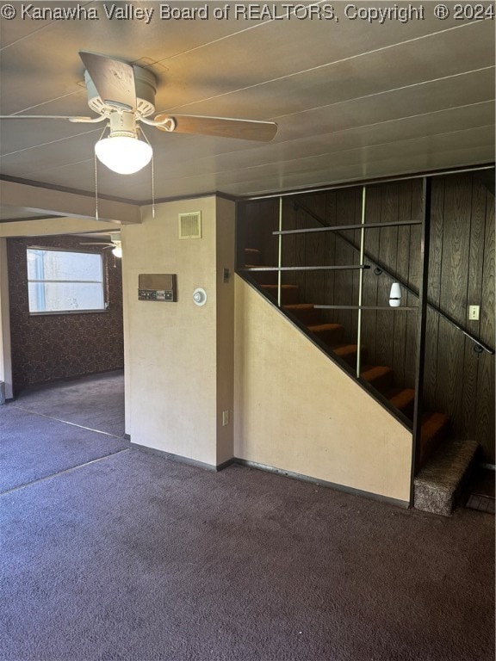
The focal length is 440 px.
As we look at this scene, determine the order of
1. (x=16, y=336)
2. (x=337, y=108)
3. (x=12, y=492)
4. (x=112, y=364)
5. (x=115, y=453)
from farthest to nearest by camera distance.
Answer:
1. (x=112, y=364)
2. (x=16, y=336)
3. (x=115, y=453)
4. (x=12, y=492)
5. (x=337, y=108)

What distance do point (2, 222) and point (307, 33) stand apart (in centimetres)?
522

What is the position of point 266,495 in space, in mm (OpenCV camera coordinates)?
(139, 1234, 3258)

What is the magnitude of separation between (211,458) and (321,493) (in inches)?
37.9

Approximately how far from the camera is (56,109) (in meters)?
1.86

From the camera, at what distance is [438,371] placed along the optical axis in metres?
3.76

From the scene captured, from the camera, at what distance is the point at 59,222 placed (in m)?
4.66

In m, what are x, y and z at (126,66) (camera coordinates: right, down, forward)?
(-0.34, -0.73, 1.20)

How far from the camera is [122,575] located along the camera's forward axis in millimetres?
2332

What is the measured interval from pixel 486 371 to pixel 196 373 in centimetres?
239

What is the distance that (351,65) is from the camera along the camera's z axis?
1495 mm

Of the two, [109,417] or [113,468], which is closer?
[113,468]

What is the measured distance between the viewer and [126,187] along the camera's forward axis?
10.8 ft

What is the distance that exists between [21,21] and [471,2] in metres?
1.27

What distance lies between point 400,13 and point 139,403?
3594 millimetres

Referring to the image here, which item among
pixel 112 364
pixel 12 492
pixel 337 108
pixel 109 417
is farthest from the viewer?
pixel 112 364

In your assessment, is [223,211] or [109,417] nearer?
[223,211]

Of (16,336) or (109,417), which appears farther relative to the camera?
(16,336)

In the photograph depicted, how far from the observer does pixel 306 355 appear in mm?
3420

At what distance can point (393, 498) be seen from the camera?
3.11 m

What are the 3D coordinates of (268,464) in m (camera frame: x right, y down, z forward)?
(0.17, 1.13, 3.69)

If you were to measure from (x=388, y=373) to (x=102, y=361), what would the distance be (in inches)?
211

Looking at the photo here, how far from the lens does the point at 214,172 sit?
9.48ft
